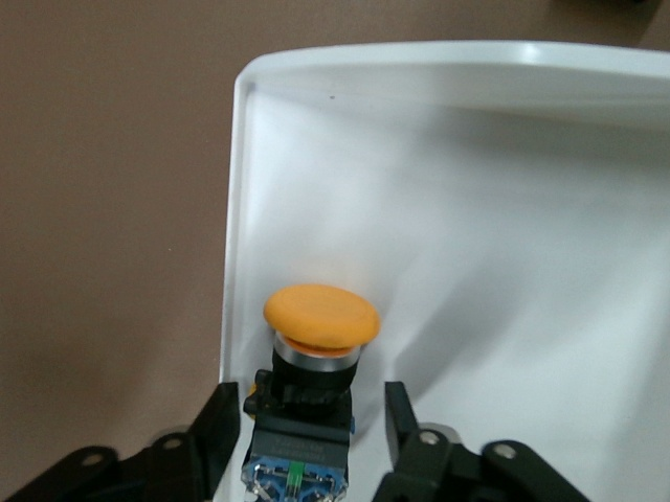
[request] distance camera point (575, 118)
[reply] About 13.5 cm
[request] What depth would a depth sensor at the camera report for point (260, 157)?
[reply] About 14.0 cm
[request] Of the two, point (138, 68) and point (601, 160), which is closest to the camera?
[reply] Point (601, 160)
